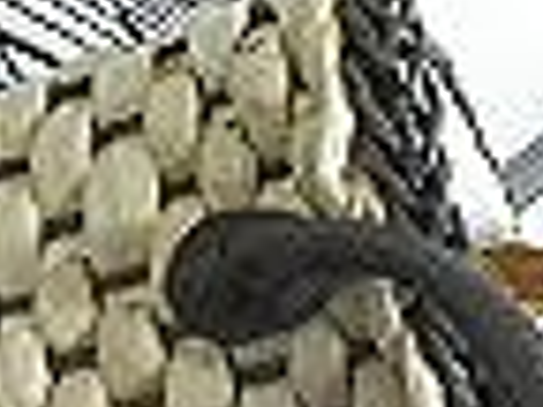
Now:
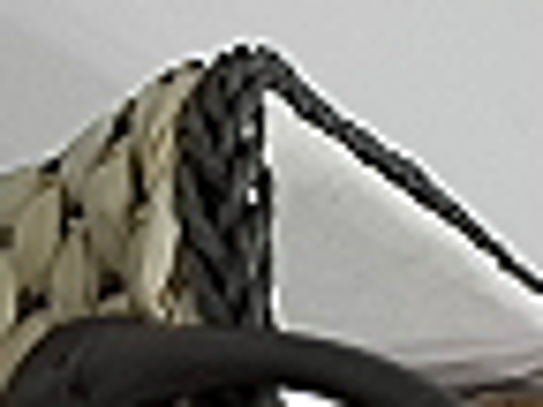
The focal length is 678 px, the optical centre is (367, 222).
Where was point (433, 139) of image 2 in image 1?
out of view
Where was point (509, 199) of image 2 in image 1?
out of view
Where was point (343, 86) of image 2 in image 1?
out of view
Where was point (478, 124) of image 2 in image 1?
out of view
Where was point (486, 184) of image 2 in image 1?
out of view
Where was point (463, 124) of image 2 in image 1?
out of view
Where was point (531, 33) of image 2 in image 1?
out of view
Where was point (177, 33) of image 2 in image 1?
out of view
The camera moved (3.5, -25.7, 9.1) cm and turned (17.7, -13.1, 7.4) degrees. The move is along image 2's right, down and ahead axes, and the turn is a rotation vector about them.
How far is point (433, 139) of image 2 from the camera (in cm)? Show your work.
Match in image 1: out of view, so can't triangulate
Depth ≈ 61.3 cm
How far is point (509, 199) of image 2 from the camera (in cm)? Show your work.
Match in image 1: out of view, so can't triangulate
Depth ≈ 70.7 cm
